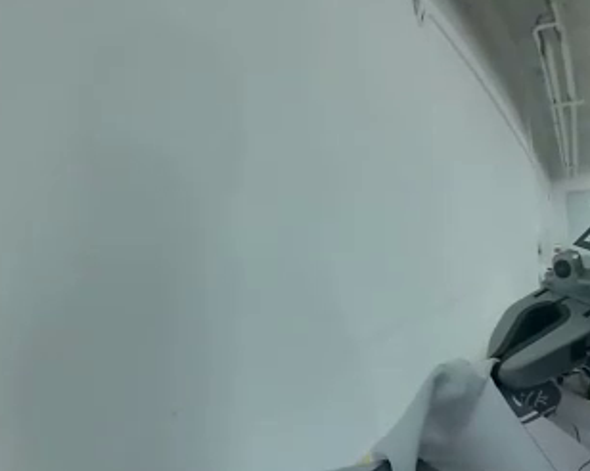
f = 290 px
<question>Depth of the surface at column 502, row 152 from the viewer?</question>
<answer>1592 millimetres.</answer>
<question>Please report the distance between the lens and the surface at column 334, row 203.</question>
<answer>566 millimetres.</answer>
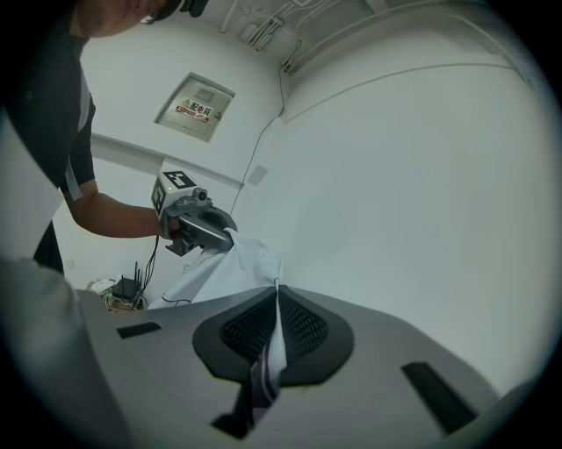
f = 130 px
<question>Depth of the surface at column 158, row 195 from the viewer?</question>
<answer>191 millimetres.</answer>
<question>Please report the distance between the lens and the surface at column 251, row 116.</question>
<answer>1009 millimetres.</answer>
